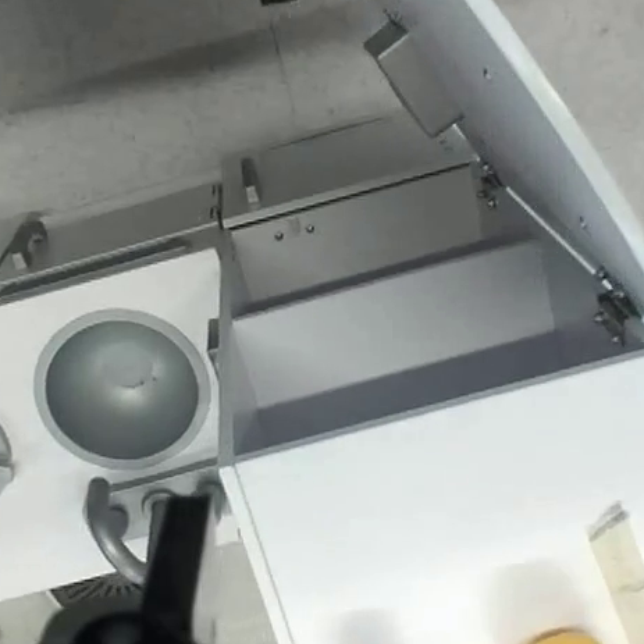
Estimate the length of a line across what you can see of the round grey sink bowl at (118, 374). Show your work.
Actual size: about 15.5 cm
Opposite edges: (123, 310), (123, 468)
Apparent size = 468 - 310 = 158 px
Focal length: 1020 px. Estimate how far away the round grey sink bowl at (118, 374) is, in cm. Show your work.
Distance = focal length * actual size / apparent size = 1020 * 15.5 / 158 = 100.1 cm
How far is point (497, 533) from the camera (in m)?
0.600
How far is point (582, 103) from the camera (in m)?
1.312
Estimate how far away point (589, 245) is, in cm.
59.1
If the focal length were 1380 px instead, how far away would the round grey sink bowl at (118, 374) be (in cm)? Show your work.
Distance = focal length * actual size / apparent size = 1380 * 15.5 / 158 = 135.4 cm
